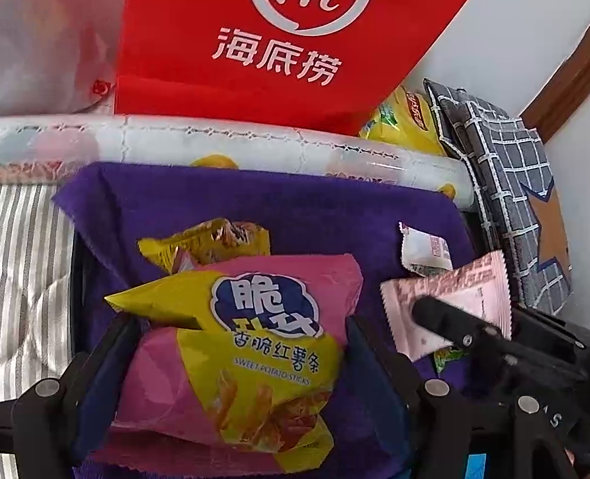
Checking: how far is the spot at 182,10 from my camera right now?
6.9 in
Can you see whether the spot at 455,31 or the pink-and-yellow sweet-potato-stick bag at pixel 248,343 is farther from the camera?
the spot at 455,31
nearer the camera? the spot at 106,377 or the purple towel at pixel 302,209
the spot at 106,377
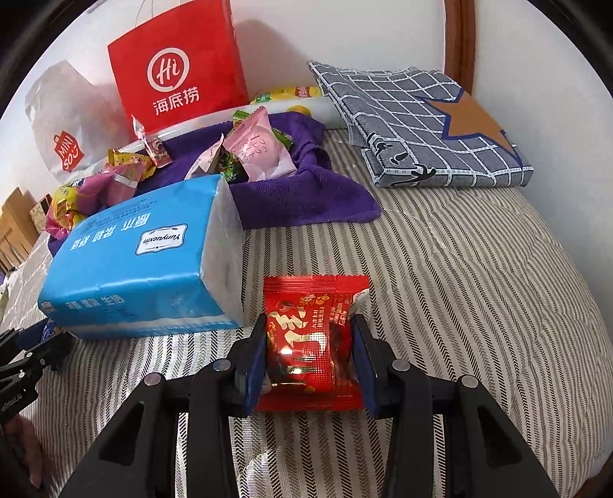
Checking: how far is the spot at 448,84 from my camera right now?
11.0 in
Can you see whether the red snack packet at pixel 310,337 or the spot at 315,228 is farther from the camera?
the spot at 315,228
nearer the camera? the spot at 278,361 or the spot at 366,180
the spot at 278,361
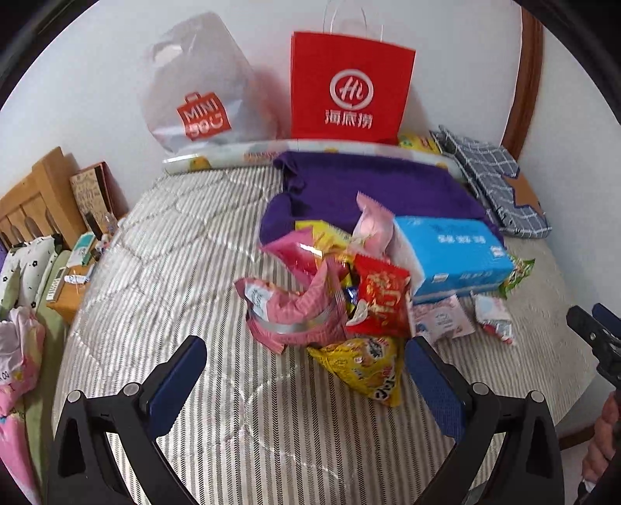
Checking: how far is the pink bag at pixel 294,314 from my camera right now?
6.5 in
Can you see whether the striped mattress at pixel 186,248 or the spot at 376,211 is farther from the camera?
the striped mattress at pixel 186,248
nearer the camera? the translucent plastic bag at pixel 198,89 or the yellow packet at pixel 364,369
the yellow packet
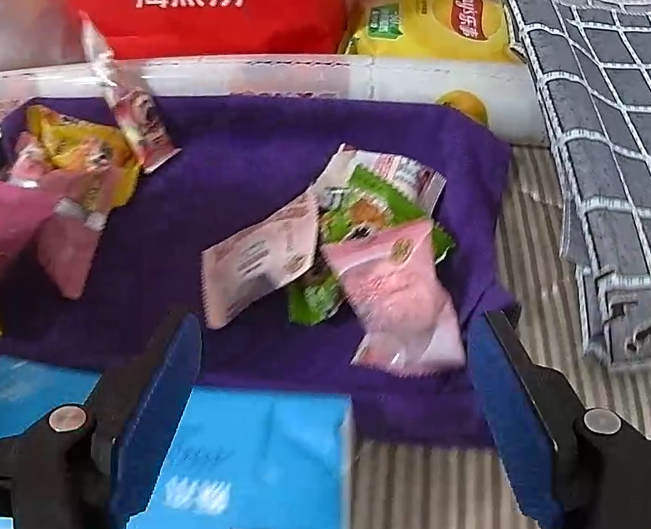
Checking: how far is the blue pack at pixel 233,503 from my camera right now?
6.1 in
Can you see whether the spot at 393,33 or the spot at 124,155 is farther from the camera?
the spot at 393,33
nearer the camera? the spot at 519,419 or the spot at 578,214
the spot at 519,419
